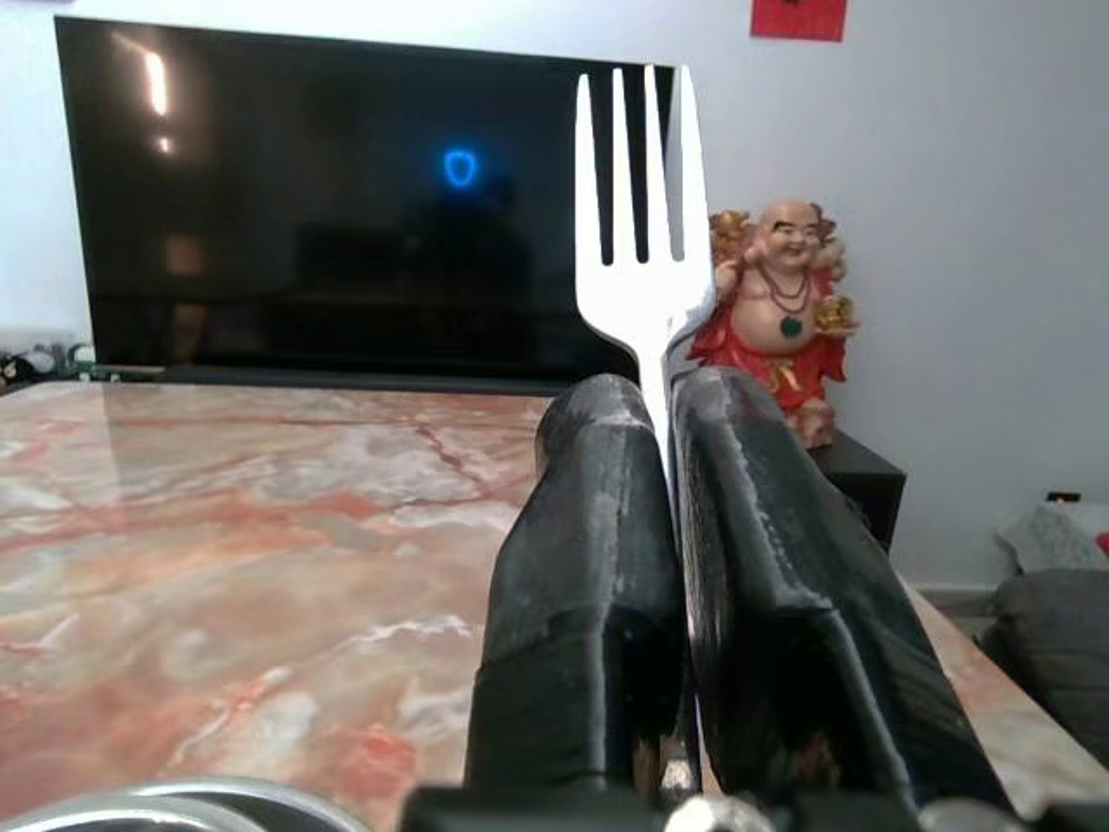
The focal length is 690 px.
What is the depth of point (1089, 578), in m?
0.92
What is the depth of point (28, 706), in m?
0.34
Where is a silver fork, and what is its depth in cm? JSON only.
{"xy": [648, 304], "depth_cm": 11.3}
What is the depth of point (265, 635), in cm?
40.7
